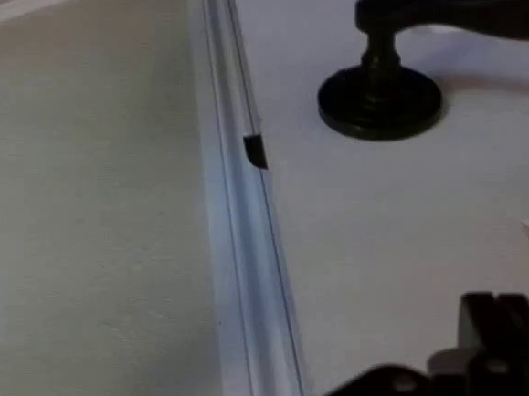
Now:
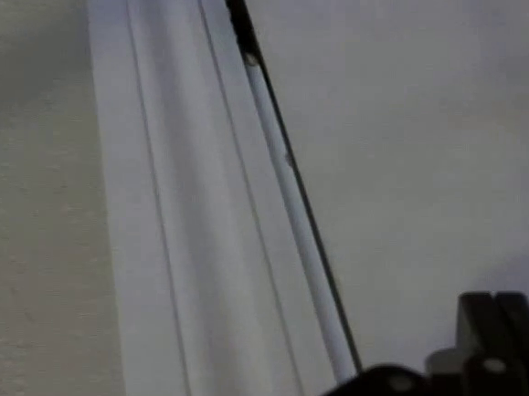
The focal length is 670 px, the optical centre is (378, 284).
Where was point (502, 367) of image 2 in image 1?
on the gripper
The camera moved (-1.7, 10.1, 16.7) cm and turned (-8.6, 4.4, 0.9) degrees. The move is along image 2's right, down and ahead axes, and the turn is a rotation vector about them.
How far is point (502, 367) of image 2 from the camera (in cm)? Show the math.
Same point in image 1: it moves with the camera, so can't triangulate
Estimated depth: about 12.6 cm
